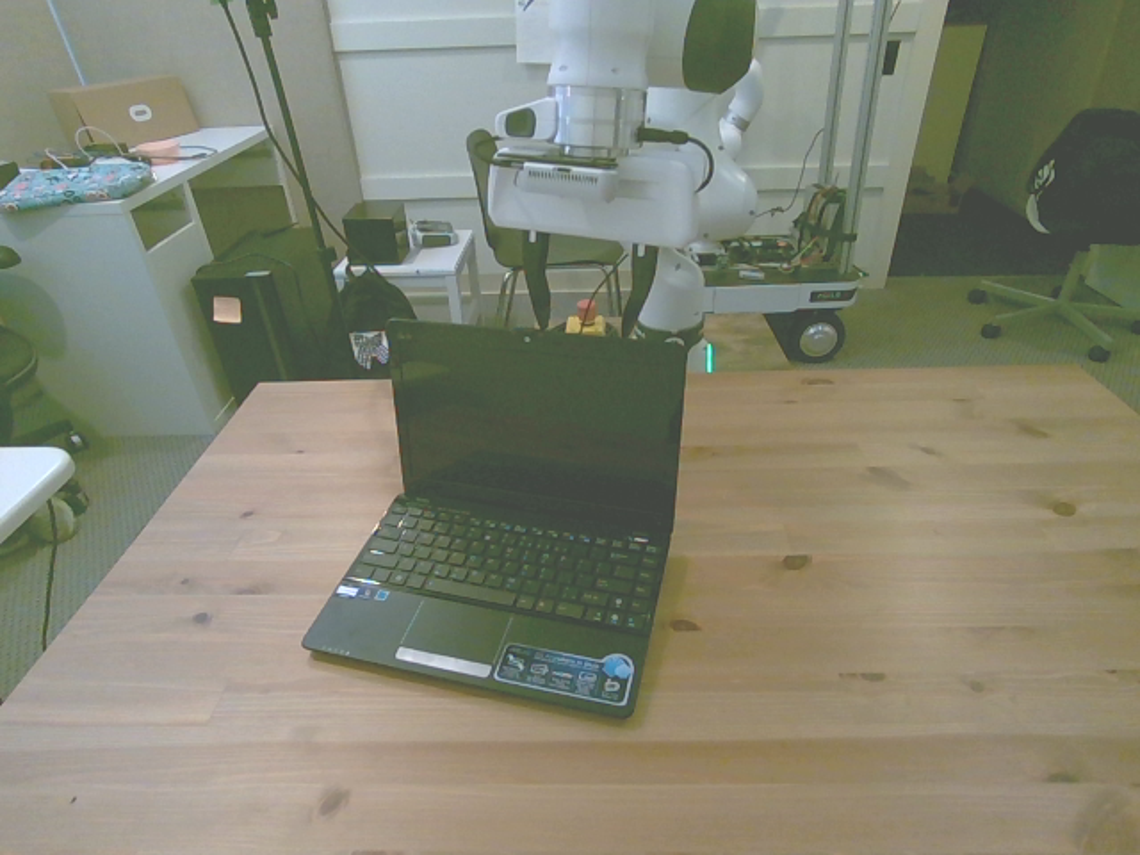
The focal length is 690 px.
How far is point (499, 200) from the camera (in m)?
0.655
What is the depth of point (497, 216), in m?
0.662
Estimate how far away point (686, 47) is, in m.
0.610
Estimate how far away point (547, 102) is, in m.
0.586
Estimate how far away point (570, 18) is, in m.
0.548
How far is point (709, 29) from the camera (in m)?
0.598
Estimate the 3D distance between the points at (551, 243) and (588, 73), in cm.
16.1
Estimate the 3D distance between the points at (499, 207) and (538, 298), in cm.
9.3
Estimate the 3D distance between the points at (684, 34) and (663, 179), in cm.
13.3
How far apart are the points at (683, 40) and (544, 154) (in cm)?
15.6
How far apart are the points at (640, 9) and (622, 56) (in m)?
0.035
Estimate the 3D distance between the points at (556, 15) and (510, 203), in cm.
16.0
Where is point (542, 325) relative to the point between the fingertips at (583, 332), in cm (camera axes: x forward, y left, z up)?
0.3, 4.1, 0.8
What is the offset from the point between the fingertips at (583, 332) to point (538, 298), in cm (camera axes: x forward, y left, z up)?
-0.8, 4.4, 3.2
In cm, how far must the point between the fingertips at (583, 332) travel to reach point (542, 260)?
8.0
